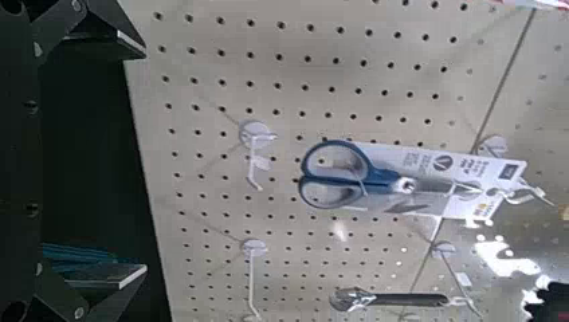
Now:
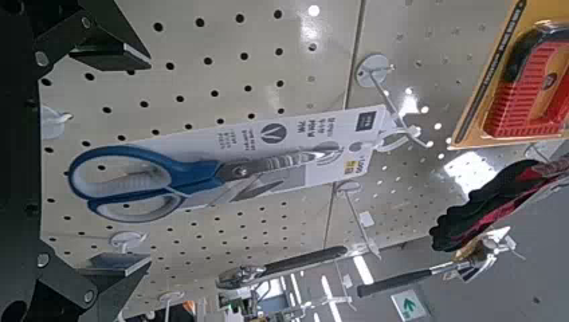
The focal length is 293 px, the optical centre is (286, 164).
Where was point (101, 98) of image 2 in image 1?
[301, 129]
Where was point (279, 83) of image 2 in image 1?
[419, 144]
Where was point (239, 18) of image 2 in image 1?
[410, 94]
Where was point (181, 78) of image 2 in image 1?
[357, 126]
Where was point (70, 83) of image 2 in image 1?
[289, 115]
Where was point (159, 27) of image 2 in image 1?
[359, 91]
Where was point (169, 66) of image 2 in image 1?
[353, 117]
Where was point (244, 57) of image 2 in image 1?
[403, 120]
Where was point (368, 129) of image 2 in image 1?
[507, 179]
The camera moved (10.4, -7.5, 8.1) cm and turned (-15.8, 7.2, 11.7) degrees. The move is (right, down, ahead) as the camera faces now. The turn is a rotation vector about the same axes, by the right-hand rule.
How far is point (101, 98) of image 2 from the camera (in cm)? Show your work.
In image 1: (301, 129)
Lens distortion: small
Without the rotation = (301, 129) rotated by (15.8, -7.2, -11.7) degrees = (247, 44)
Shift in x = 247 - 101 = 146 px
Pixels from centre = 247 - 286 = -39 px
Depth = (focal length · move right - pixels from centre · move ahead) / shift = (293 · 10.4 - (-39) · 8.1) / 146 = (3047.2 - (-315.9)) / 146 = 3363.1 / 146 = 23.0 cm
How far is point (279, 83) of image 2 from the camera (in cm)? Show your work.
In image 1: (419, 144)
Lens distortion: small
Without the rotation = (419, 144) rotated by (15.8, -7.2, -11.7) degrees = (369, 38)
Shift in x = 369 - 279 = 90 px
Pixels from centre = 369 - 286 = 83 px
Depth = (focal length · move right - pixels from centre · move ahead) / shift = (293 · 10.4 - 83 · 8.1) / 90 = (3047.2 - 672.3) / 90 = 2374.9 / 90 = 26.4 cm
